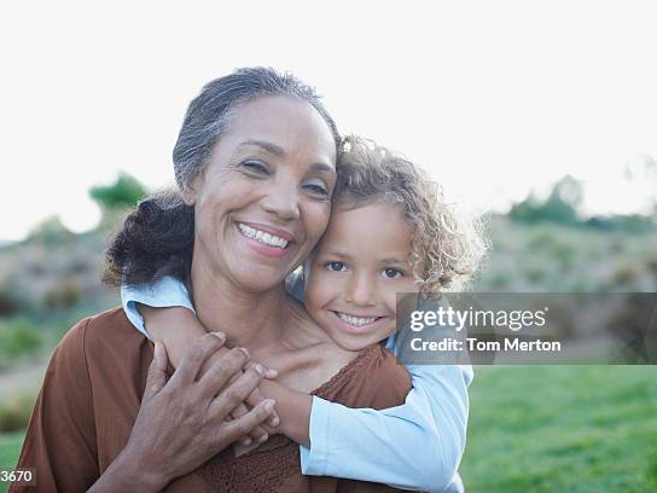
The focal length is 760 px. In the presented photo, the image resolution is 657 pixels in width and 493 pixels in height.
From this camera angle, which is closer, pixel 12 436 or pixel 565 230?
pixel 12 436

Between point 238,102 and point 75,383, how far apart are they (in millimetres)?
1064

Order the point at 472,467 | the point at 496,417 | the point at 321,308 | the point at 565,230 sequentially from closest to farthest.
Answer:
the point at 321,308, the point at 472,467, the point at 496,417, the point at 565,230

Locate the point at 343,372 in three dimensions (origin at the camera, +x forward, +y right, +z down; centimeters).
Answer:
(254, 5, 42)

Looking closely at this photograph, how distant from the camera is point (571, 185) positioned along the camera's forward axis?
16.0 meters

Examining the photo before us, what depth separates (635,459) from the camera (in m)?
6.12

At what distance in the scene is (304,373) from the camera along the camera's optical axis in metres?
2.60

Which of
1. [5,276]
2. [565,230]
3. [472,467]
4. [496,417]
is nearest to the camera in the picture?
[472,467]

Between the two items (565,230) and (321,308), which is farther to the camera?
(565,230)

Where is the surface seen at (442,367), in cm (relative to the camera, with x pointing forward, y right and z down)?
(261, 39, 42)

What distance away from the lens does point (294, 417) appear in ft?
7.73

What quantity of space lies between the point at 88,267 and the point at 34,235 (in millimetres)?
1817

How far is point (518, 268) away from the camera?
48.0 feet

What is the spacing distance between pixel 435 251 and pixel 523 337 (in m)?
5.71

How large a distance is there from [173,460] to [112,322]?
55 centimetres

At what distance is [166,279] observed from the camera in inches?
105

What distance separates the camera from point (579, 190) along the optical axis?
52.2ft

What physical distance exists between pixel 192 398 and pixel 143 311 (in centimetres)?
45

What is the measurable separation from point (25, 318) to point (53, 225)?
9.17 ft

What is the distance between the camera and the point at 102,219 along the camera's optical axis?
50.7ft

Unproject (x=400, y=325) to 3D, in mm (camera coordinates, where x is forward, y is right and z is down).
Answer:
(2783, 264, 290)

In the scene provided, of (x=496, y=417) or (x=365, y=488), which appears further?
(x=496, y=417)

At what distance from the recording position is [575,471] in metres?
5.94
